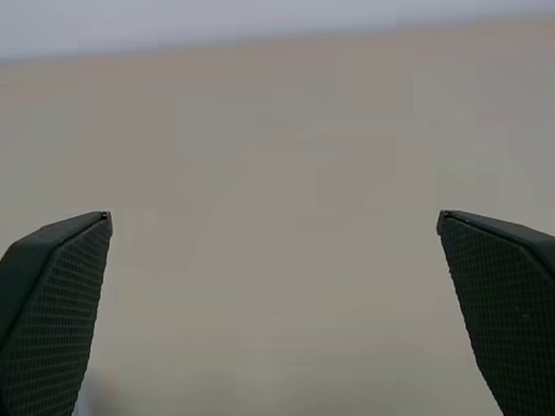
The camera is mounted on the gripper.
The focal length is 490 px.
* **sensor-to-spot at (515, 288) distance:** 79 mm.
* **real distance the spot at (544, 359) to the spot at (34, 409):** 71 mm.
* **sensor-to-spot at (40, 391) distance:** 65 mm.
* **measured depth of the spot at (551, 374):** 71 mm.
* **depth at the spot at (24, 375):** 60 mm.
